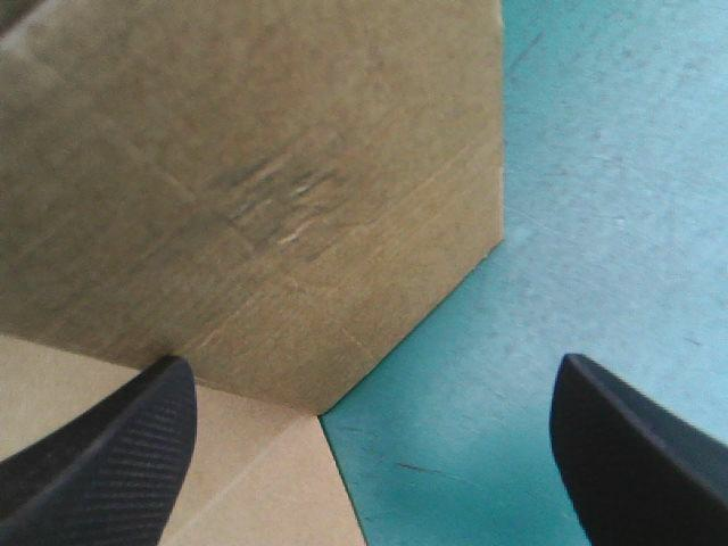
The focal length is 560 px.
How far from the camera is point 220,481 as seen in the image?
0.21 meters

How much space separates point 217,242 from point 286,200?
1.5 cm

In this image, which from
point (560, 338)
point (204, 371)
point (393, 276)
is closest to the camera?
point (204, 371)

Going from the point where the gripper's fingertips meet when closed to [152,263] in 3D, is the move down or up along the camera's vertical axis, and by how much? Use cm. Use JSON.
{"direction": "up", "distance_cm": 2.9}

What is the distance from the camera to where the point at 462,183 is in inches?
6.02

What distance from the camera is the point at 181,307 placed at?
112 millimetres

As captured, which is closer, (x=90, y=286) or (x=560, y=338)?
(x=90, y=286)

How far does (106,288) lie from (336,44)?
0.06 m

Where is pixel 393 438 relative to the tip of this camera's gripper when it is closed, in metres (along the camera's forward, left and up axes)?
(0.087, -0.010, -0.039)

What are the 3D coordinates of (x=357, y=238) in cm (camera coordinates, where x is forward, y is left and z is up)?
(13.6, 0.1, 0.2)

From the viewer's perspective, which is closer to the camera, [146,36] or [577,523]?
[146,36]

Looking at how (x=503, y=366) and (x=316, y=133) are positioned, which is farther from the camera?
(x=503, y=366)

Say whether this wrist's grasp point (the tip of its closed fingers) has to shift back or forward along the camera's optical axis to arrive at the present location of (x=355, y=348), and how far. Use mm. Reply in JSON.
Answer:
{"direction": "forward", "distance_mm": 67}

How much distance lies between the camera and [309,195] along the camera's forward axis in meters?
0.11

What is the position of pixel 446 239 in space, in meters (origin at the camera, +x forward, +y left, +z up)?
(0.175, -0.026, 0.002)

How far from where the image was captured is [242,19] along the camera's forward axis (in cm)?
7.4

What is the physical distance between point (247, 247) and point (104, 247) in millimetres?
29

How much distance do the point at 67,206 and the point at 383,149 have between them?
6.0 centimetres

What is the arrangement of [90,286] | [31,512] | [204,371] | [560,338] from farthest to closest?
[560,338] → [204,371] → [90,286] → [31,512]

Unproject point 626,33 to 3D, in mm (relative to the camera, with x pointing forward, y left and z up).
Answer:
(240, -112, 90)

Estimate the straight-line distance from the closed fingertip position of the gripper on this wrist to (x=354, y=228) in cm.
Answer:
3.8

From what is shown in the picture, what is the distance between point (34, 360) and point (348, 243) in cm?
19.0

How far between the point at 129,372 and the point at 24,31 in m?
0.20

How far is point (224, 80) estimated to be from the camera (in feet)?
0.26

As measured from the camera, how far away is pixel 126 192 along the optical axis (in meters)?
0.08

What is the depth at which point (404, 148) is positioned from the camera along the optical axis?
121mm

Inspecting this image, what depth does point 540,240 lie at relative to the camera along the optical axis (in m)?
0.22
